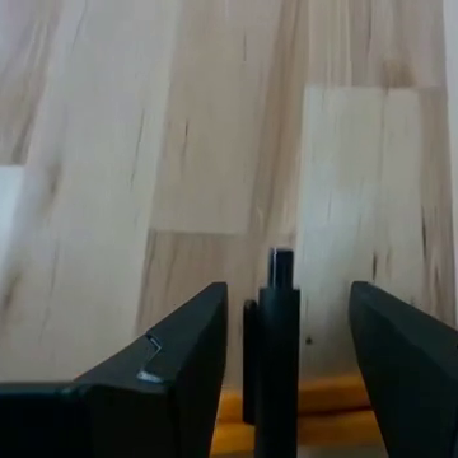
Seen from the gripper's frame, the fingertips reach the dark shaft by moving six millimetres left, six millimetres down and fifteen millimetres back.
